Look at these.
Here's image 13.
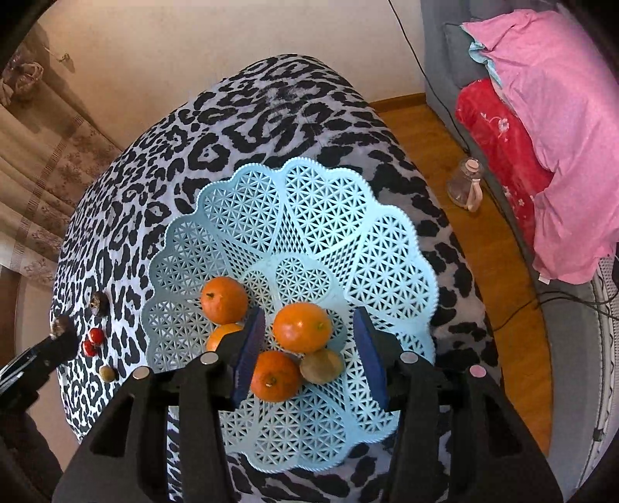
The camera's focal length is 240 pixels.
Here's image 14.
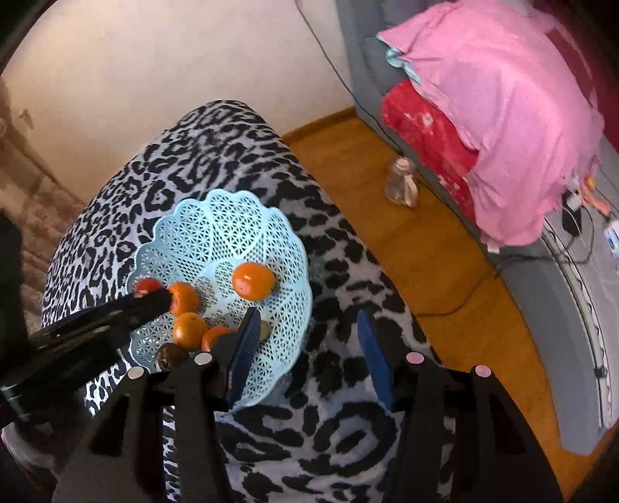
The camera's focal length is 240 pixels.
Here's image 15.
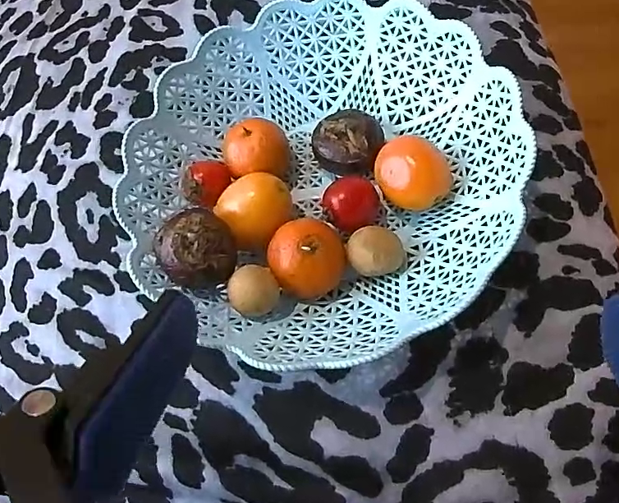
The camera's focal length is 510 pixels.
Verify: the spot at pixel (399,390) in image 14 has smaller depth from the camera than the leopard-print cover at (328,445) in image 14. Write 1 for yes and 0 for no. 1
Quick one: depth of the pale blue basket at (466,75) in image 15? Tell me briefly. Roughly 25.6 cm.
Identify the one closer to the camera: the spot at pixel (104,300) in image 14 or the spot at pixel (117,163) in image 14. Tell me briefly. The spot at pixel (104,300) in image 14 is closer.
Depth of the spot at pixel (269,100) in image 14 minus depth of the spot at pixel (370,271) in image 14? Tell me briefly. 81.8 cm behind.
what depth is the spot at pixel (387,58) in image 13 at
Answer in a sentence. The camera is 82.0 cm from the spot at pixel (387,58) in image 13.
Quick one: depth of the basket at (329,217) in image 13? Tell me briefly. It's 17.7 cm away.
